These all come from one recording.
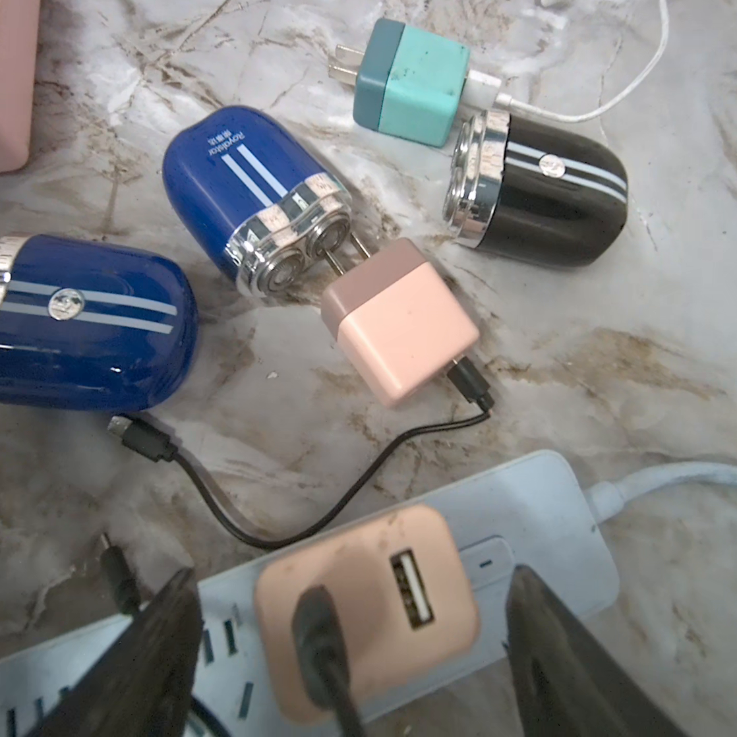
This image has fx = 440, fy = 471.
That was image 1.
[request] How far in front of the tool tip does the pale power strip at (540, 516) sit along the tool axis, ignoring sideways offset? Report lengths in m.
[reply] 0.034
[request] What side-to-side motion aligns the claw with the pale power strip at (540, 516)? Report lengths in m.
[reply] right: 0.055
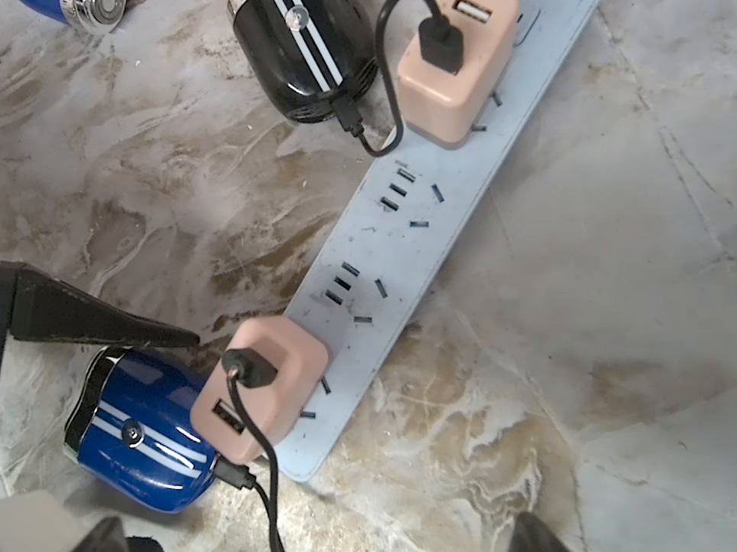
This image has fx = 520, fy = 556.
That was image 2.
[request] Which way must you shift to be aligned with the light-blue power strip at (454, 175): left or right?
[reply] right
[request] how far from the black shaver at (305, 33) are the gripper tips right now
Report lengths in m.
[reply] 0.185
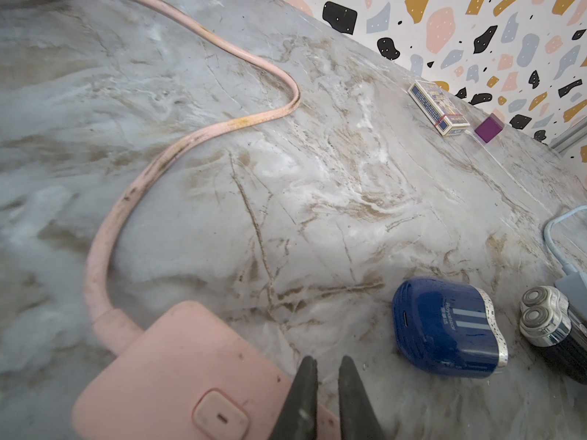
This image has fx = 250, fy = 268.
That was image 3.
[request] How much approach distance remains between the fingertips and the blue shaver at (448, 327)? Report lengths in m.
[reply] 0.038
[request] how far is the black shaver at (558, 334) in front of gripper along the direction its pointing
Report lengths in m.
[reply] 0.075
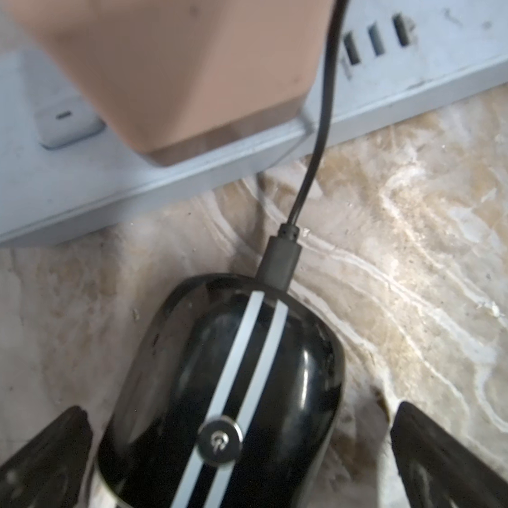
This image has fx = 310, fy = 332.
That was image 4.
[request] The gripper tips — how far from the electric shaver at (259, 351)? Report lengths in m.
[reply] 0.039
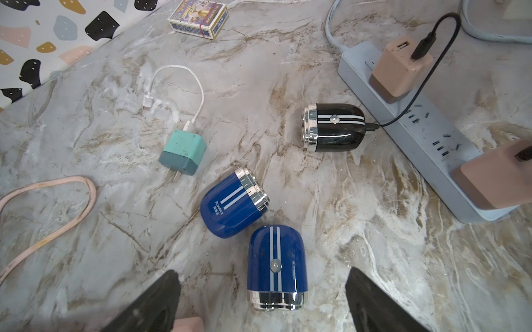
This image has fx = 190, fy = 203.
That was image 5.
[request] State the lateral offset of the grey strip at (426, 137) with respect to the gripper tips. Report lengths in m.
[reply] right: 0.173
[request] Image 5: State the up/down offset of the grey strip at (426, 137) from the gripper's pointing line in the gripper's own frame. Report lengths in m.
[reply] up: 0.030
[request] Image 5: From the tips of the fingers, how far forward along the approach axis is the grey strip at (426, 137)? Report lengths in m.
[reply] 0.129
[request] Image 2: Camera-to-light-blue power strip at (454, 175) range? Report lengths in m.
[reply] 0.202
